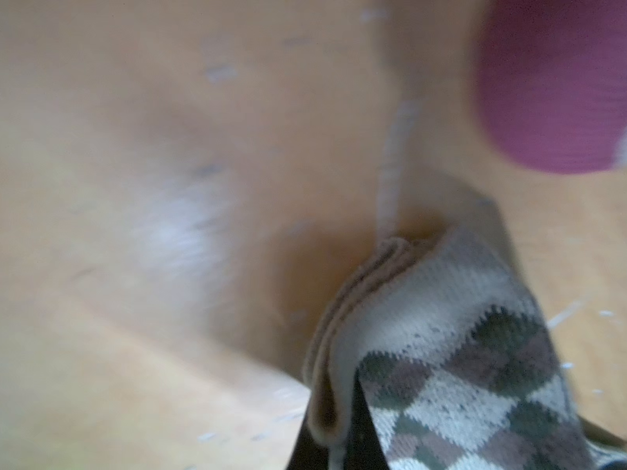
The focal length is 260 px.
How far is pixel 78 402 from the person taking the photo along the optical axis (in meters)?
0.093

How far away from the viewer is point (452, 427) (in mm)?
99

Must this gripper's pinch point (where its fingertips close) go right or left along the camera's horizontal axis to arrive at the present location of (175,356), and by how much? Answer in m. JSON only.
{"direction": "left", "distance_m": 0.051}

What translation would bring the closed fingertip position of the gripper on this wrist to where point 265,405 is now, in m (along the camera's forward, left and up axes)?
(0.005, 0.023, -0.009)

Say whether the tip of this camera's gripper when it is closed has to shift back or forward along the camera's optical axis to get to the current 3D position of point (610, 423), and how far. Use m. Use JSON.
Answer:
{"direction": "forward", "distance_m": 0.026}

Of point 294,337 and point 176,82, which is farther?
point 294,337

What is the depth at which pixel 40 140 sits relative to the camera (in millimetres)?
65

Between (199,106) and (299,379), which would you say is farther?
(299,379)

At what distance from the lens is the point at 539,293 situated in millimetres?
90

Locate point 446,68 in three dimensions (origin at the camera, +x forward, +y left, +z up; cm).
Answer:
(6.4, -3.3, 3.9)

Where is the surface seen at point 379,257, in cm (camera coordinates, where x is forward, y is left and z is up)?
(7.9, -2.0, -0.6)

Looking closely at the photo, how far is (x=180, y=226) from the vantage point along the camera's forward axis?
0.074 meters

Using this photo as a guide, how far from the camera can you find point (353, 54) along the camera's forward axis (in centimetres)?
6.2

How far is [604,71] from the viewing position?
0.057 metres

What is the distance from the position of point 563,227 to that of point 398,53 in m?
0.075

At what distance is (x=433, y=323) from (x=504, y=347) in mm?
30

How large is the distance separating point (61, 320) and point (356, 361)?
9.0cm

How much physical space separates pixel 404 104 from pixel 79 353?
0.387 feet

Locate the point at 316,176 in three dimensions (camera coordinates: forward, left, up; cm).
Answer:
(7.1, -0.1, 1.5)

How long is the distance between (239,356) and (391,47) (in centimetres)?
9.6

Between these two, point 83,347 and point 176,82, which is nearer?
point 176,82

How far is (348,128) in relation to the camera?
0.067 m

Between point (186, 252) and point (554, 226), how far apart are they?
114mm

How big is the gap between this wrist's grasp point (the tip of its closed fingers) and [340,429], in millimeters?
25

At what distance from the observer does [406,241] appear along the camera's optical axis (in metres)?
0.079
